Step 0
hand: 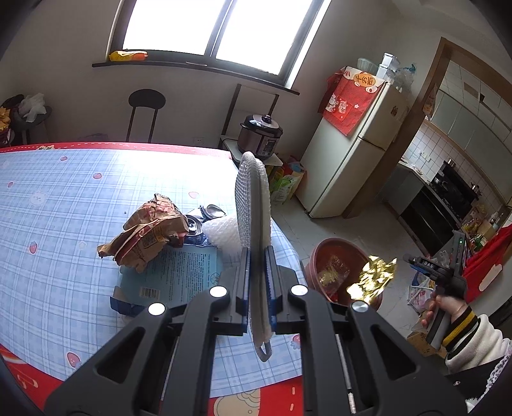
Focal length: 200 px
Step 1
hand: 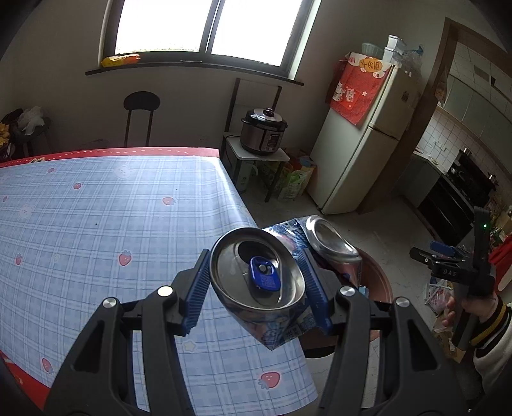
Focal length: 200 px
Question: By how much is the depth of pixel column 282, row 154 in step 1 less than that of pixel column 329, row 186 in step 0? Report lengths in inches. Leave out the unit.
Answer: 8.6

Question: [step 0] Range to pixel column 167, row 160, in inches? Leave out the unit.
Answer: 20.3

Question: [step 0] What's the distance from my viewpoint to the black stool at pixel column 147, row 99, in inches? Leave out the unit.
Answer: 35.2

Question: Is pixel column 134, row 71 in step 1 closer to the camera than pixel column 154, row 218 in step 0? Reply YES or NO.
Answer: NO

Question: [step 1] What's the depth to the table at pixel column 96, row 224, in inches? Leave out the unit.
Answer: 11.7

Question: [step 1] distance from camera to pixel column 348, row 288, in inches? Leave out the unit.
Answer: 2.9

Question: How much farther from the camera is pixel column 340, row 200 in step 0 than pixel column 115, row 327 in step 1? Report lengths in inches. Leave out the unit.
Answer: 67.8

